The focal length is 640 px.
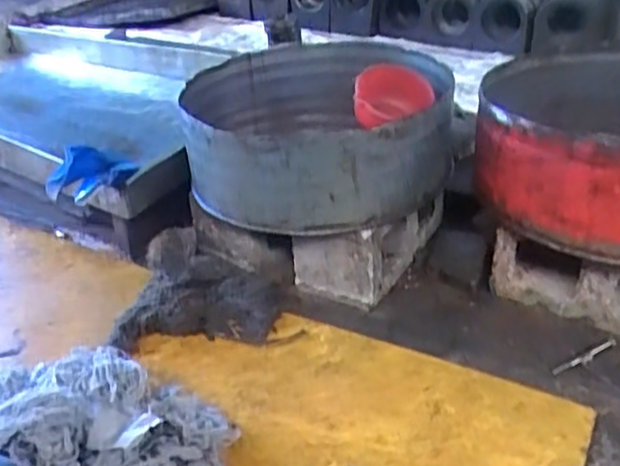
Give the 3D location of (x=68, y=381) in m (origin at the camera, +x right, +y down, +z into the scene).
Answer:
(-0.358, 0.221, 0.943)

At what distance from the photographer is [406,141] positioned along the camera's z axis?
1.095 metres

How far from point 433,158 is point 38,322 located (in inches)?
33.15

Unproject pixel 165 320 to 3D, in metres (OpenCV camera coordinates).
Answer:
(-0.268, 0.162, 1.178)

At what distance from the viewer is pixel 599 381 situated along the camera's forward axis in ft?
3.384

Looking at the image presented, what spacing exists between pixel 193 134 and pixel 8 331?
1.822 ft

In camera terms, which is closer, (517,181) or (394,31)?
(517,181)

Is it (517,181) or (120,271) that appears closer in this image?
(517,181)

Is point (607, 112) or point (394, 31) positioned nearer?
point (607, 112)

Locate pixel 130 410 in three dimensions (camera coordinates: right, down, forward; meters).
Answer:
(-0.261, 0.258, 0.926)

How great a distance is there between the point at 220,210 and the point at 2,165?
78.6 centimetres

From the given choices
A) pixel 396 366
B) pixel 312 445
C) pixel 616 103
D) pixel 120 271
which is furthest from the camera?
pixel 120 271

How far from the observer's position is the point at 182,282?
4.220 ft

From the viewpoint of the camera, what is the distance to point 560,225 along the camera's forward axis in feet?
3.368

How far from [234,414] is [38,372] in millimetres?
315

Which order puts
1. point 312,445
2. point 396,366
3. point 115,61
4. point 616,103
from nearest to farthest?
point 312,445
point 396,366
point 616,103
point 115,61

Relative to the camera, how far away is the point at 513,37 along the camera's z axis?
254.4 centimetres

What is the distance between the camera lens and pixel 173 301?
119.6 cm

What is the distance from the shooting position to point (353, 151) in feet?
3.461

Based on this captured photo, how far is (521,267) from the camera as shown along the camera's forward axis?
1.261m

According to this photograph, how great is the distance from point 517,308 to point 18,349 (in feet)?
3.132

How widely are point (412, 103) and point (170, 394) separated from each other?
0.783m

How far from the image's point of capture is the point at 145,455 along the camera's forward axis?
2.950 ft
